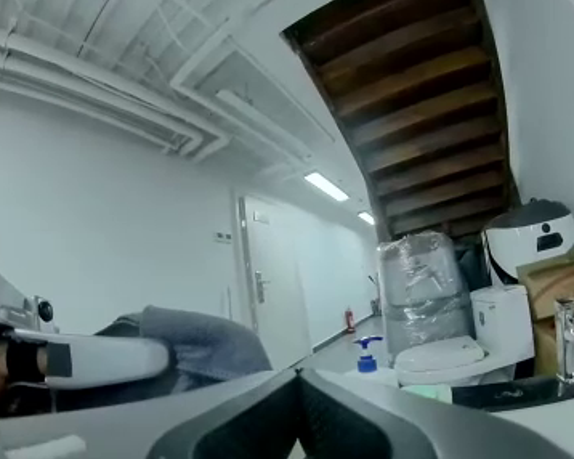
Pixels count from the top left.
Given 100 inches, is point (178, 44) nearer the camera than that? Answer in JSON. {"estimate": true}
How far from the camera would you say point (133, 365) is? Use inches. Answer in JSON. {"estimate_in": 4.6}
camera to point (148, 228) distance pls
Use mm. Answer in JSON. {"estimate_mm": 1749}
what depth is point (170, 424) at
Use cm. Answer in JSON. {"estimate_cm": 5.8}
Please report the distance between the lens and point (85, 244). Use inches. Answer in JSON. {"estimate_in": 53.3}
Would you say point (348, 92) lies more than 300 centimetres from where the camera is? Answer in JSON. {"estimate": false}
